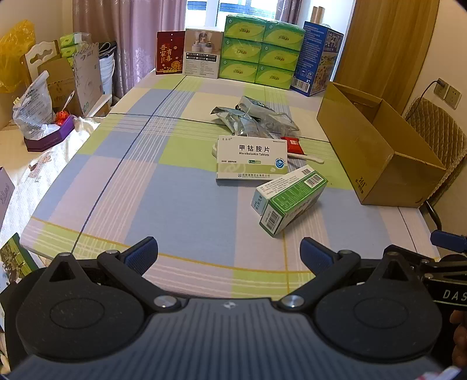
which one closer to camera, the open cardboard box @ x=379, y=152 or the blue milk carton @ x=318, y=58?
The open cardboard box.
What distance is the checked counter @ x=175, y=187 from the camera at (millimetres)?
343 mm.
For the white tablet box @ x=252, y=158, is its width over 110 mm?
No.
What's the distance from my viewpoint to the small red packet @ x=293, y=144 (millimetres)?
443 mm.
